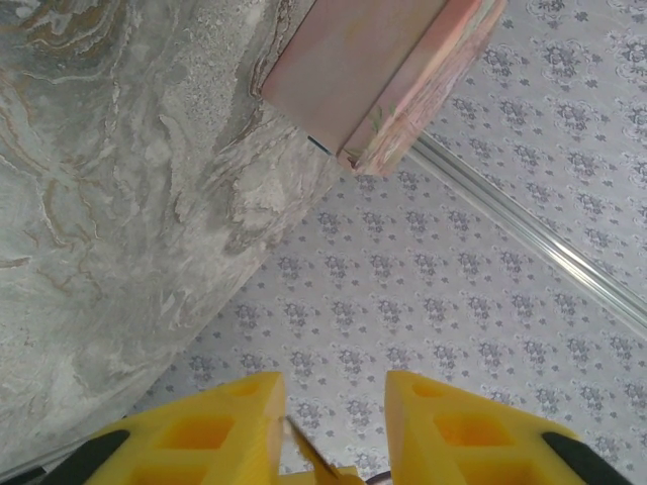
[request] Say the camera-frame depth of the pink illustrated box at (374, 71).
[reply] 25 cm
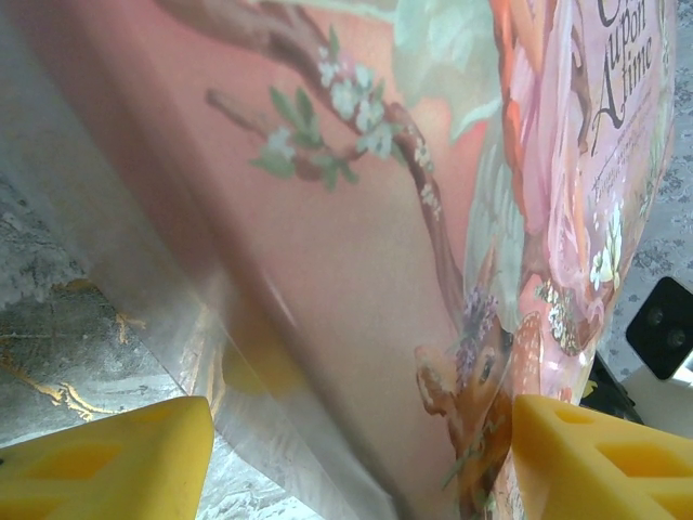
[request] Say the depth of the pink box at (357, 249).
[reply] 5 cm
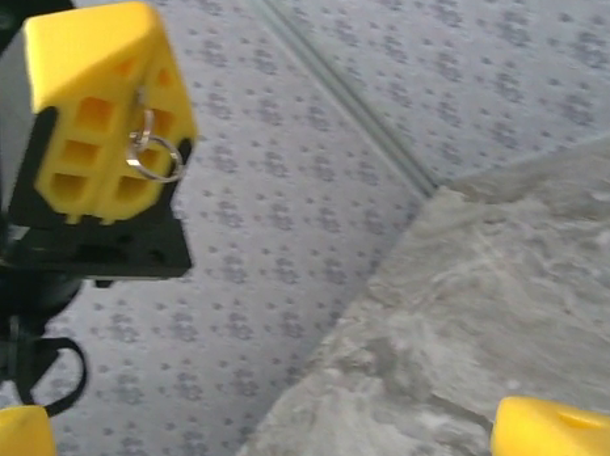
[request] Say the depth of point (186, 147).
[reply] 16 cm
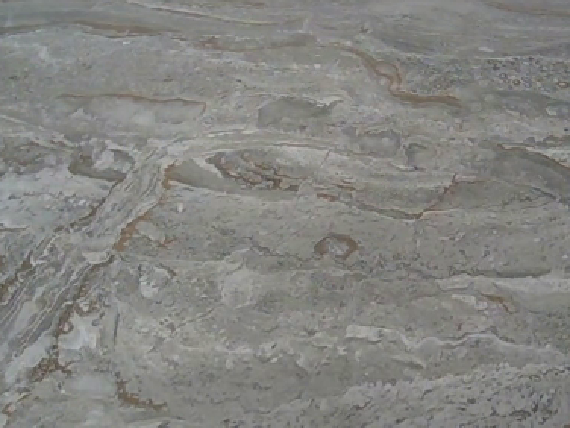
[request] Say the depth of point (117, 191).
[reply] 24 cm
